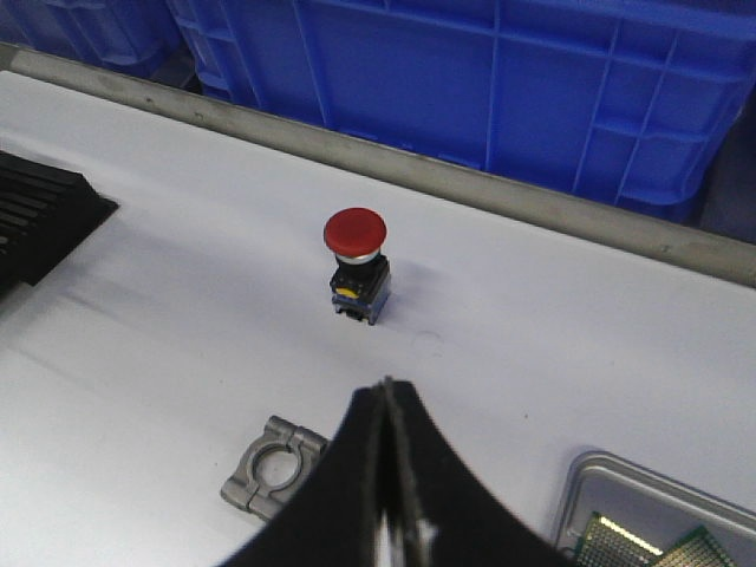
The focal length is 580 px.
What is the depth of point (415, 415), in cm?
9.7
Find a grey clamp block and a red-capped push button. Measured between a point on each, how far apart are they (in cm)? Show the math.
Grey clamp block: at (245, 490), depth ≈ 31.8 cm
Red-capped push button: at (356, 230), depth ≈ 34.8 cm
Gap across the image ≈ 15.5 cm
Depth gap = 34.8 − 31.8 = 3.0 cm
Distance = √(gap across the image² + depth gap²) = √(15.5² + 3.0²) = 15.8 cm
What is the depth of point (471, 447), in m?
0.34
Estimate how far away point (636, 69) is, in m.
0.32
